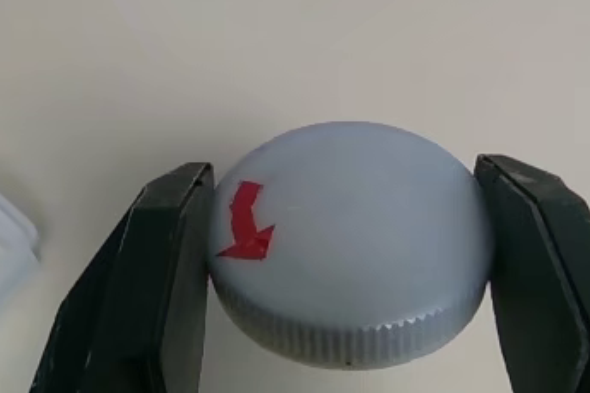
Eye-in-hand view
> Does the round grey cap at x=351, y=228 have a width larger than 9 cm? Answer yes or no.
no
